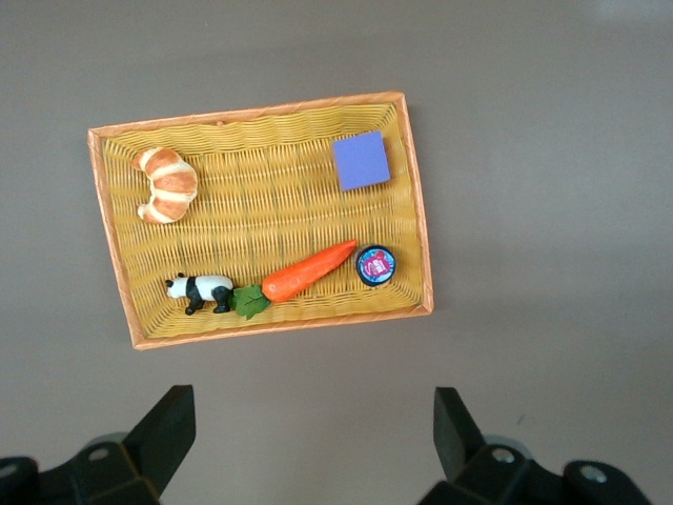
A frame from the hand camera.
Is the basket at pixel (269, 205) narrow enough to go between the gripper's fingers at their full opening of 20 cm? No
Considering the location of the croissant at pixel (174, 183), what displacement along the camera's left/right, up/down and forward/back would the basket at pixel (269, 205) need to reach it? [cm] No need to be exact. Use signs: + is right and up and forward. -11, 2, -5
